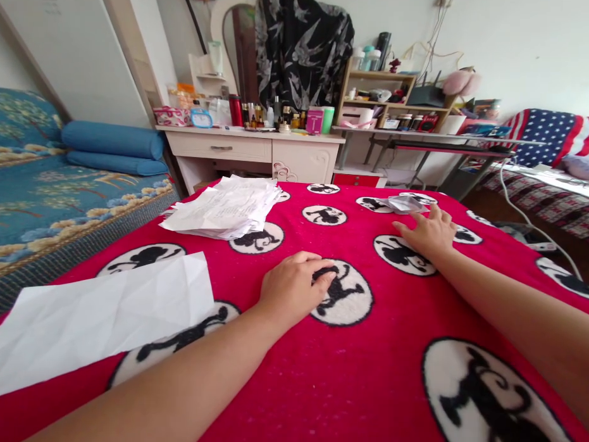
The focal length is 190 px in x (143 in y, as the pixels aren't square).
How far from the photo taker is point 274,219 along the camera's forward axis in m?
0.460

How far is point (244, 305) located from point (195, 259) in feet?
0.448

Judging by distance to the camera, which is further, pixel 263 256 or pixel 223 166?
pixel 223 166

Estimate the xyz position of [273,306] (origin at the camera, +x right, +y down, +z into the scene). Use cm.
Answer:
(-2.1, 12.1, 21.2)

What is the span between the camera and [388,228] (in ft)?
1.410

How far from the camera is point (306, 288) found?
0.773ft

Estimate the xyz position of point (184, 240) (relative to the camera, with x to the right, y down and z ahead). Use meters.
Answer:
(-0.209, 0.049, 0.382)

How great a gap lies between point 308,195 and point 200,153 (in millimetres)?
886

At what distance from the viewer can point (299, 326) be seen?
23.3 cm

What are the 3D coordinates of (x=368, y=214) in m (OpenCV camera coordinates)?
(0.193, -0.024, 0.493)

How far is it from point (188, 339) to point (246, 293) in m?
0.082

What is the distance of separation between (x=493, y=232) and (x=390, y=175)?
118.5cm

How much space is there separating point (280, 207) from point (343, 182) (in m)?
0.767

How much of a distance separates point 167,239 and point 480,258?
1.959 feet

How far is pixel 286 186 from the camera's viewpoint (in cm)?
67.0

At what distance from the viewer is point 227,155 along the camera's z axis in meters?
1.121

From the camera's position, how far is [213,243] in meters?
0.378

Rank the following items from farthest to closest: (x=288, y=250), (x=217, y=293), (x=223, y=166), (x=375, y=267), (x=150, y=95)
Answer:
(x=223, y=166), (x=150, y=95), (x=288, y=250), (x=375, y=267), (x=217, y=293)

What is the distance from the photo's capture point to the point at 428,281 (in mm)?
296

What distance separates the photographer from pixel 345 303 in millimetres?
263

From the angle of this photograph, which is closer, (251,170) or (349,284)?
(349,284)

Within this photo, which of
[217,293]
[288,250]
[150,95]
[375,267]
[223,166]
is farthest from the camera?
[223,166]

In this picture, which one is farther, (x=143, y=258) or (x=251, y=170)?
(x=251, y=170)
